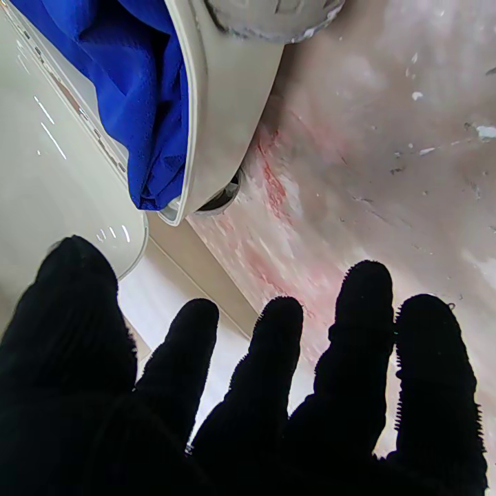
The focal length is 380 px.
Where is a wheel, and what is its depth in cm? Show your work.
Pixel: (280, 21)
Edges: (215, 21), (330, 21)
Size in the image = 330 - 215 = 115 px
Real size ≈ 3.5 cm
Distance = focal length · real size / size in the image = 380 · 3.5 / 115 = 11.6 cm
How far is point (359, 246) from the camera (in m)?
0.205
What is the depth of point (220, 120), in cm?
14.7
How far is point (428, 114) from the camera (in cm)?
13.3
